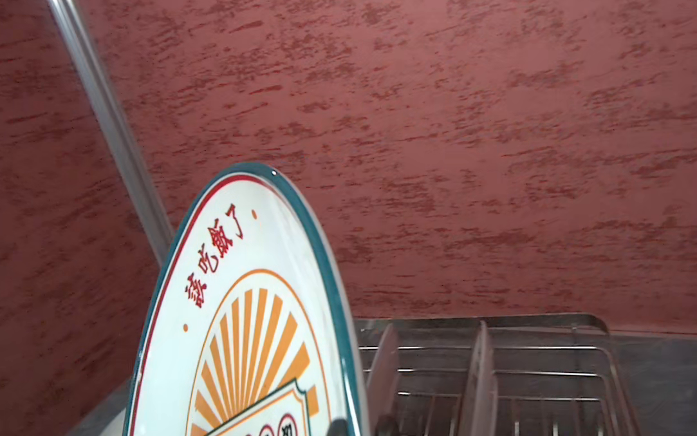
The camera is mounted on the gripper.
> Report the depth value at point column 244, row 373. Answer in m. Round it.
About 0.17 m from the camera.
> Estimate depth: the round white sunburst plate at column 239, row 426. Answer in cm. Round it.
That's 16 cm.
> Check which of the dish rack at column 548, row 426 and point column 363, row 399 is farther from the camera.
The dish rack at column 548, row 426 lies farther out.
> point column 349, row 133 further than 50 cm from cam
yep
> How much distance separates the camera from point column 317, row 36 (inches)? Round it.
23 in or so.
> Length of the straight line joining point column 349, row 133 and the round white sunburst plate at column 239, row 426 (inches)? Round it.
approx 20 in
